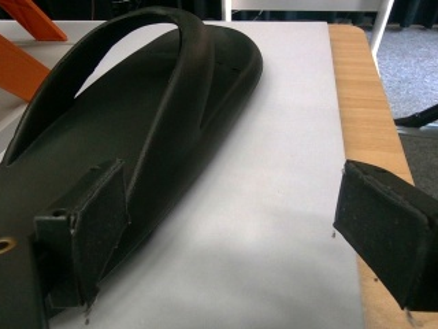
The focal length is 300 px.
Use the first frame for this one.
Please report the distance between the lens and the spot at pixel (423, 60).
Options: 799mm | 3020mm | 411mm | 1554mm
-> 1554mm
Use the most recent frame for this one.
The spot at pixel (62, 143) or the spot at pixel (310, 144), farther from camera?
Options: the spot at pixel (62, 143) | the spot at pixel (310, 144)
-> the spot at pixel (310, 144)
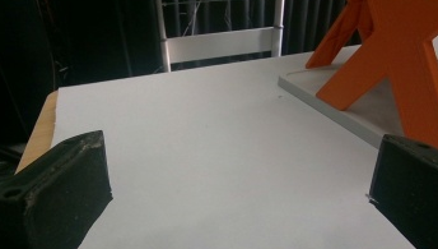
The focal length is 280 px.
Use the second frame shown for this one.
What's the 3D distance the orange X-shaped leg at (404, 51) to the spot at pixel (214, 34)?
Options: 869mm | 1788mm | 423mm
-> 1788mm
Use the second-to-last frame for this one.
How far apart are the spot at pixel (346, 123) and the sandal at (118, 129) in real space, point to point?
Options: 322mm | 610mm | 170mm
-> 170mm
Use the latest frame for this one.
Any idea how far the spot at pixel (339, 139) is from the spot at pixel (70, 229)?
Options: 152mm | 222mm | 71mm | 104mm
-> 222mm
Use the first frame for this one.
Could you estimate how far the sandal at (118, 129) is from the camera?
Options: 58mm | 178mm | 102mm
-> 178mm
